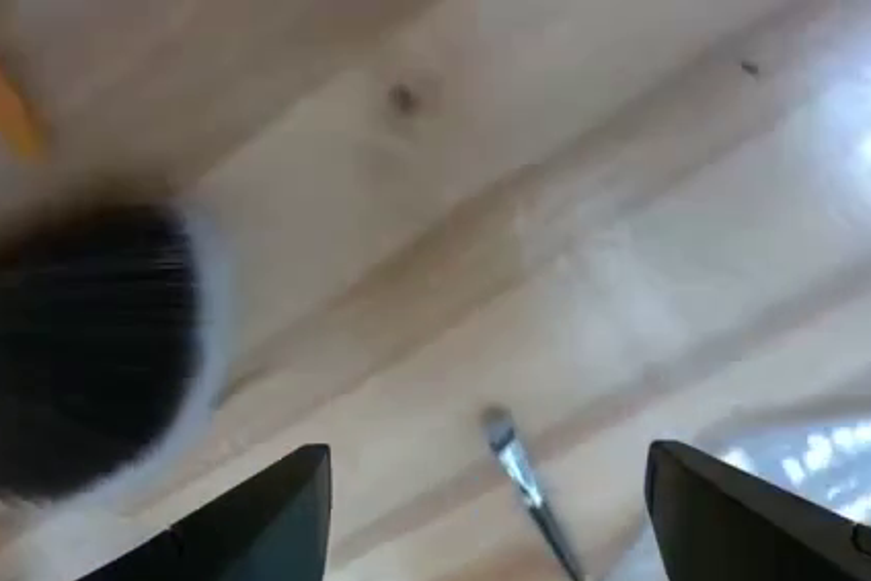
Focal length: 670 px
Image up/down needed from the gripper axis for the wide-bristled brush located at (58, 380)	up
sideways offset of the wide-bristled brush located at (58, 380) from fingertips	7 cm to the left
